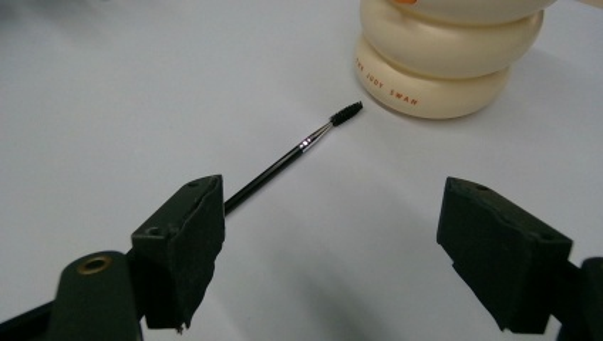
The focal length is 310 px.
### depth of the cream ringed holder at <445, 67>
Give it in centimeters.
~16.2cm

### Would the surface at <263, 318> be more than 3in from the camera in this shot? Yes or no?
yes

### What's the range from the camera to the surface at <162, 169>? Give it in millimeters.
~189mm

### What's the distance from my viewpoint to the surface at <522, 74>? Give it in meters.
~0.224m

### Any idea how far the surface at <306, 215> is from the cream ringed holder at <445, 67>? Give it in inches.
~4.2in

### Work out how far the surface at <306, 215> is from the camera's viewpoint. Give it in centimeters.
~16.8cm

